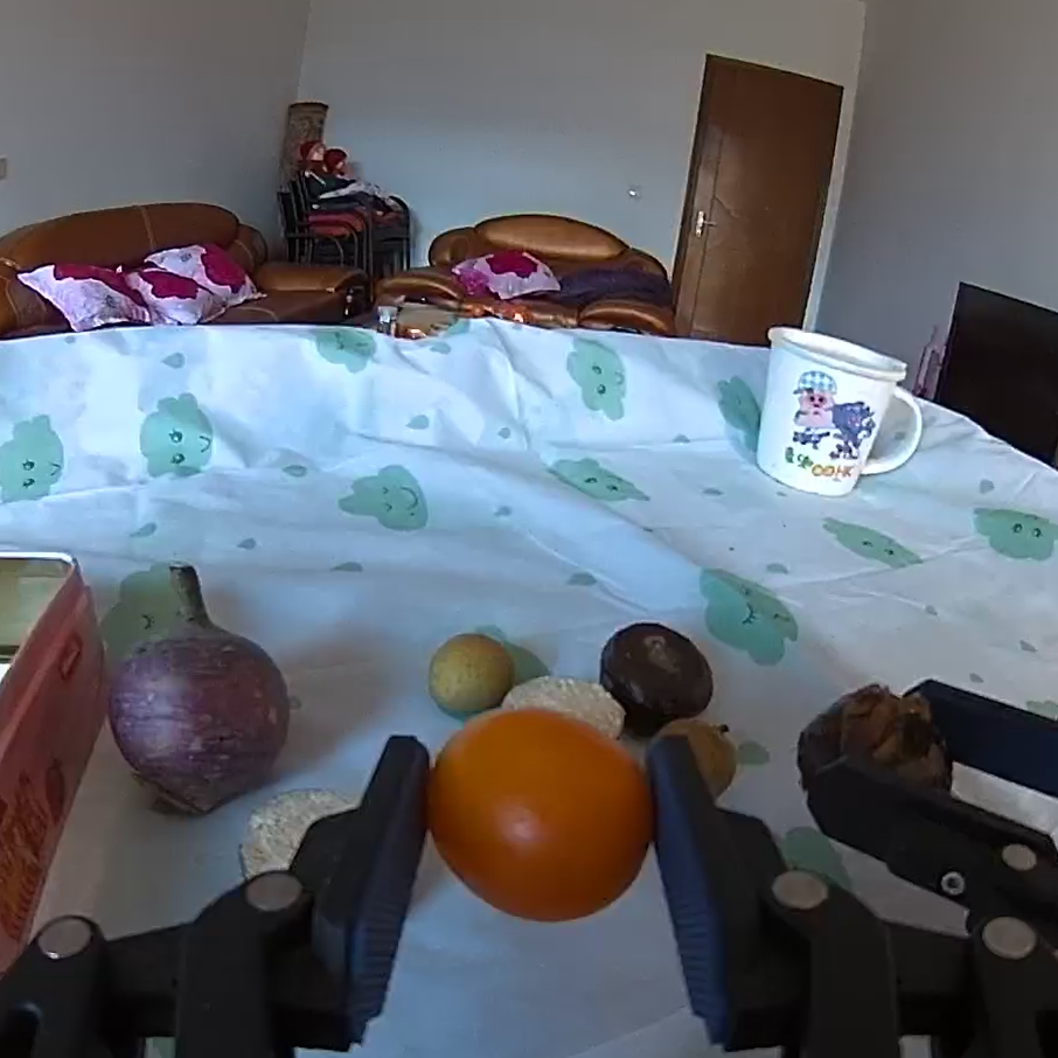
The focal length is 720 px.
If the image is read out row by row starting from the top, is the cartoon mug reached after the orange seen at (541, 814)?

no

A hand reaching in from which edge of the photo is less likely to knock the cartoon mug, left or right?

left

In a y-up frame laid over the photo, is the y component of the offset vector from the cartoon mug toward the purple fruit seen at (199, 712) positive or negative?

negative

In a re-render with exponential distance fog, which would show weaker contrast, the purple fruit seen at (199, 712) or the cartoon mug?

the cartoon mug

If I'm facing the camera, should I look to my left or right of the small green fruit seen at (471, 674) to find the purple fruit seen at (199, 712)?

right

After rotating this photo by 180 degrees, is the purple fruit seen at (199, 712) to the right or left of the cartoon mug?

right

